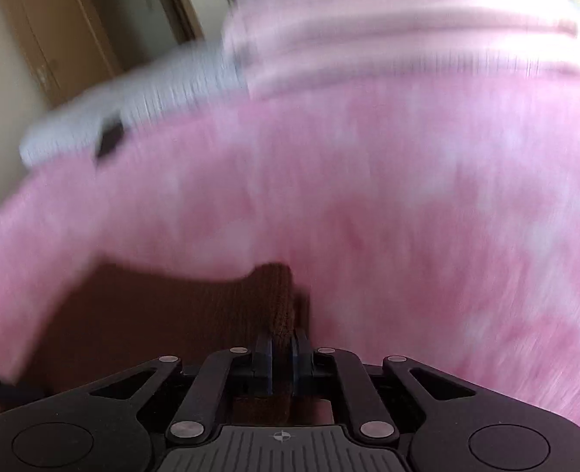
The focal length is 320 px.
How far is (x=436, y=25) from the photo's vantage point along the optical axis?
19.82 inches

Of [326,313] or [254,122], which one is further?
[254,122]

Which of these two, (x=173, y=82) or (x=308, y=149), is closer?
(x=308, y=149)

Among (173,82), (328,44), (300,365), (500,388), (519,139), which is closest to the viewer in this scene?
(300,365)

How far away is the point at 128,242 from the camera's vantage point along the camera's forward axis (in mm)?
398

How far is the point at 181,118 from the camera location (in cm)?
80.5

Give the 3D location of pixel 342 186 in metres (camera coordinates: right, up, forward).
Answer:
(0.060, 0.056, 0.367)

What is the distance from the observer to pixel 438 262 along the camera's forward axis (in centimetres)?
25.0

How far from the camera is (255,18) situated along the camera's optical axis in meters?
0.631

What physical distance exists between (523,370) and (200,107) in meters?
0.858

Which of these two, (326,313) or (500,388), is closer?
(500,388)

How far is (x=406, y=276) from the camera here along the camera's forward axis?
24.8 centimetres

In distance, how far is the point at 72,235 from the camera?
0.479 meters

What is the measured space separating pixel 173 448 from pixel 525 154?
46.6 centimetres

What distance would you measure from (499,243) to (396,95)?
41.6 cm

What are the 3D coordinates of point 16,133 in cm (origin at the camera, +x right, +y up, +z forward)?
(-185.8, 76.5, 157.2)

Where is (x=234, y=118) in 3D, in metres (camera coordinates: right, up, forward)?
(-0.120, 0.261, 0.683)

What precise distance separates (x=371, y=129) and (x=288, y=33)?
0.322 metres

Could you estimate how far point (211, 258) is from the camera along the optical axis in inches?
12.85

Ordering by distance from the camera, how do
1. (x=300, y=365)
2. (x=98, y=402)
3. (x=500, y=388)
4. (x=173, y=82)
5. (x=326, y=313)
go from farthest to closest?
(x=173, y=82), (x=326, y=313), (x=500, y=388), (x=300, y=365), (x=98, y=402)

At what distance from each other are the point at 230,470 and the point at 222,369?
3.9cm

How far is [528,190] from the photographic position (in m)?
0.287

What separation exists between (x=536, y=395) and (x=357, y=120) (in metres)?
0.461
